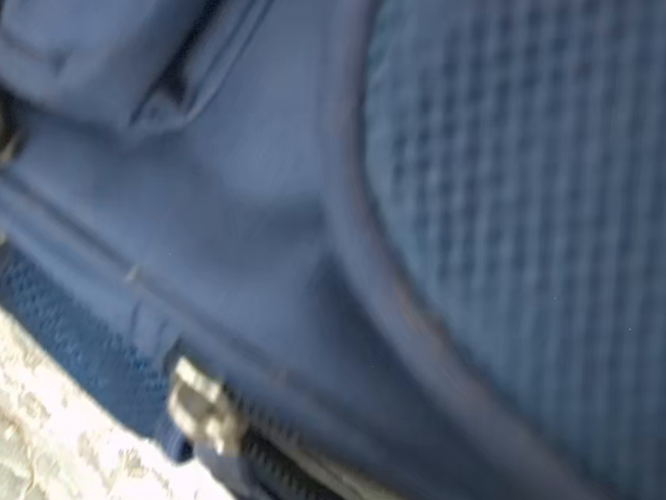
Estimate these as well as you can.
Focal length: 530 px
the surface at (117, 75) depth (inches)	2.4
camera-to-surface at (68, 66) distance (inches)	2.4
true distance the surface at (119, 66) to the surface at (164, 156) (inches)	0.5
